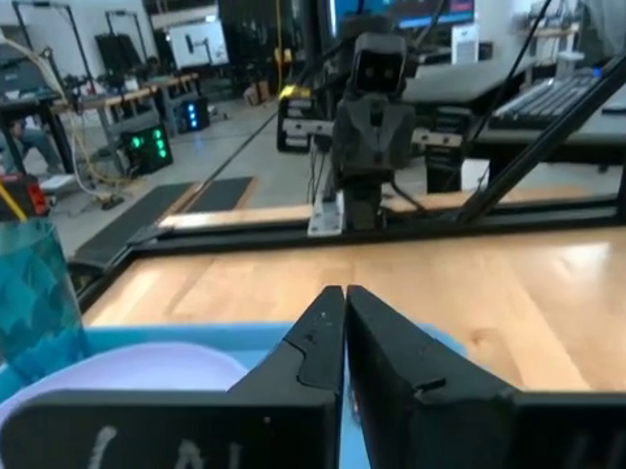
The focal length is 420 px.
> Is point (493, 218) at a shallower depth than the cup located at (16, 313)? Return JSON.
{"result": false}
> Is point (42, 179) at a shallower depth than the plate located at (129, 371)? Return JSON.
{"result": false}
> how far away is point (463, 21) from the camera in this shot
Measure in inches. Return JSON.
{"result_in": 49.8}
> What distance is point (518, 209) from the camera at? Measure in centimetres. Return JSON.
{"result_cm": 62.6}
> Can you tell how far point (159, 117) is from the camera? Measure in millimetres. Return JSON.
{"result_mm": 4888}
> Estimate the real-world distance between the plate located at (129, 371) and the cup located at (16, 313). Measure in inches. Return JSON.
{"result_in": 4.3}
